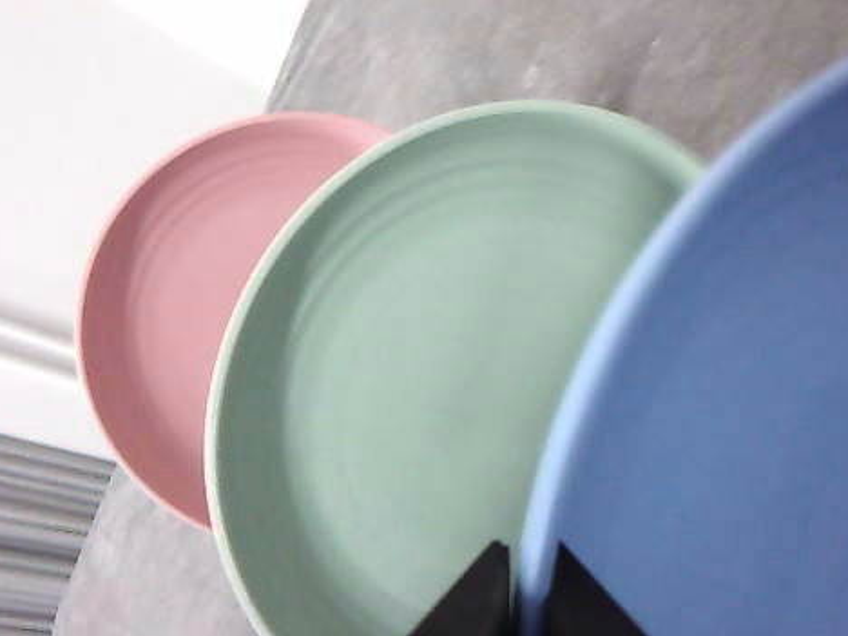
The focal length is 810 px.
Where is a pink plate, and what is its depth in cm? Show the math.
Pixel: (165, 287)
Endpoints: (119, 459), (275, 114)
Size in pixels = √((275 - 119)² + (459 - 114)²) = 379 px
Actual size ≈ 16.3 cm
Distance from the camera = focal length × actual size / size in pixels = 810 × 16.3 / 379 = 34.8 cm
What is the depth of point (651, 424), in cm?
12.8
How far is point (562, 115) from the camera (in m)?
0.236
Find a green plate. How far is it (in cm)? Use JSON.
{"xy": [401, 377], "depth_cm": 24.8}
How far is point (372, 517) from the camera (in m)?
0.249
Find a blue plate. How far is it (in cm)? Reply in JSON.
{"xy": [834, 412], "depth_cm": 14.3}
